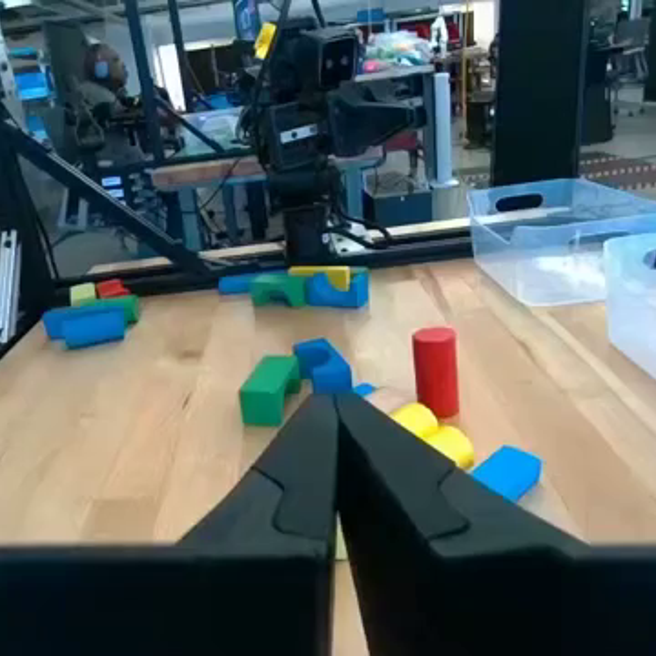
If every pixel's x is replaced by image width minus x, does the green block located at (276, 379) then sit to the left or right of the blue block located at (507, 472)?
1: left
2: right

2

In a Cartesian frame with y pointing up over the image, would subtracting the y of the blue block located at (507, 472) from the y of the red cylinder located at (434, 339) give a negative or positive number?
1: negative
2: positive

2

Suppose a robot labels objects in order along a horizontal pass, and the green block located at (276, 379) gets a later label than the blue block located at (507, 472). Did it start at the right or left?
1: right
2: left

1

